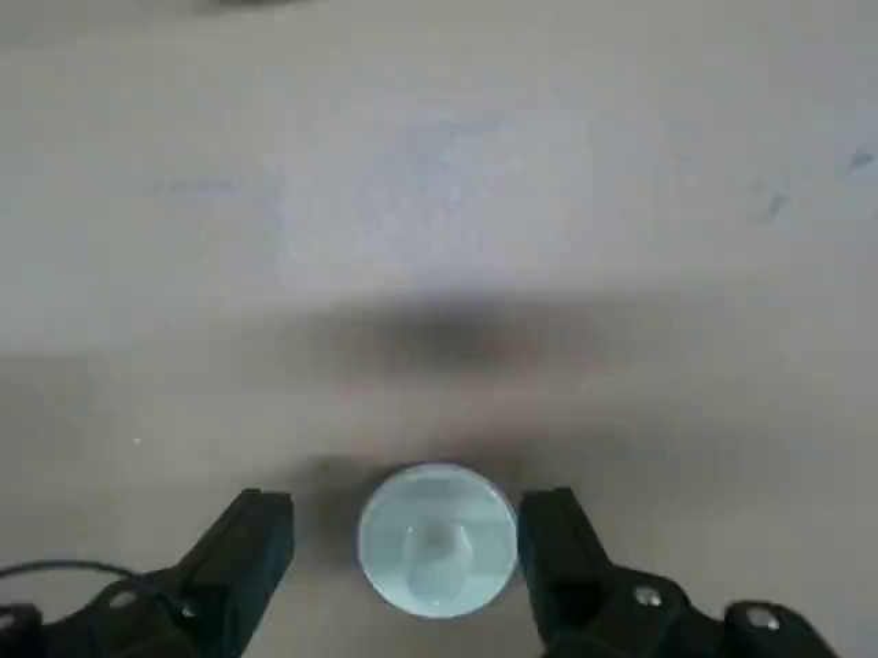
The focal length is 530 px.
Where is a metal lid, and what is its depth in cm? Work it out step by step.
Location: (436, 539)
Edges: (437, 464), (437, 617)
Apparent size = 617 − 464 = 153 px
Physical size ≈ 5.9 cm
Distance = focal length × physical size / apparent size = 530 × 5.9 / 153 = 20.4 cm
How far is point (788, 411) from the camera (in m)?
0.197
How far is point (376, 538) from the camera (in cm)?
20.5
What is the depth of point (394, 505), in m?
0.203
